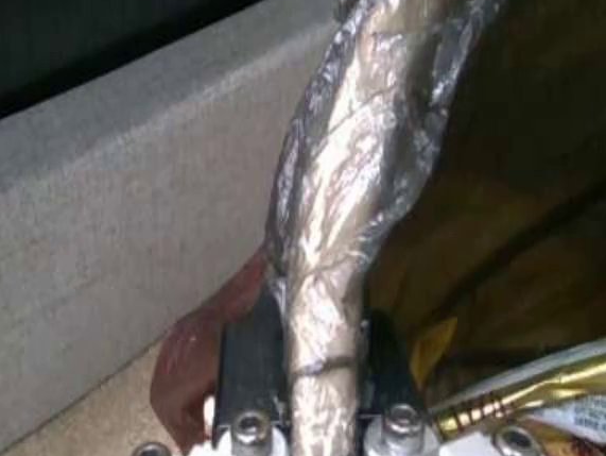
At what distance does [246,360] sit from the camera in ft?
0.375

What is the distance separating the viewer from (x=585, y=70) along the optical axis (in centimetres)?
16.2

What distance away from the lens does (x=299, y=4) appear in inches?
16.47

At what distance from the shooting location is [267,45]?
39.2 cm
